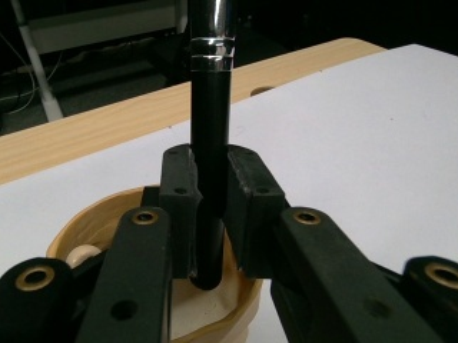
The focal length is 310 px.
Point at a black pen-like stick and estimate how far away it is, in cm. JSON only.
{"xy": [211, 16], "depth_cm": 8.5}
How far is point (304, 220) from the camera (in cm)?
7.1
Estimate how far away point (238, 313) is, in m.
0.09
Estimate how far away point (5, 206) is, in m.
0.23
